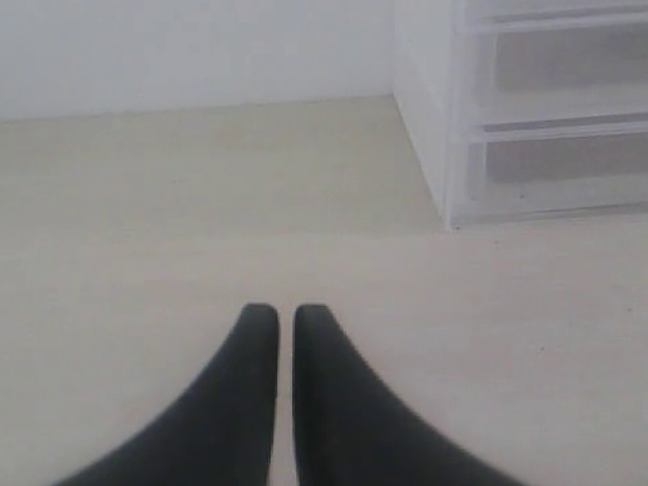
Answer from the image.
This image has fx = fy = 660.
What depth would a depth sensor at the camera report for the point at (164, 372)? Roughly is fine. Tell me briefly.
Roughly 392 mm.

How far back from the lens is the spot at (432, 107)? Roughly is fine. Tell me briefly.
About 497 mm.

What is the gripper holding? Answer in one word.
Nothing

For the log: distance between the spot at (432, 107) and the point at (164, 372)? Roughly is fine. Tell me briefly.
approx 269 mm

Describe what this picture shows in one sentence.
Two dark gripper fingers point over a bare, pale surface, with a white wall behind it and a whitish unit with translucent, drawer-like fronts at the upper right.

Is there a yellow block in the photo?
No, there is no yellow block in view.

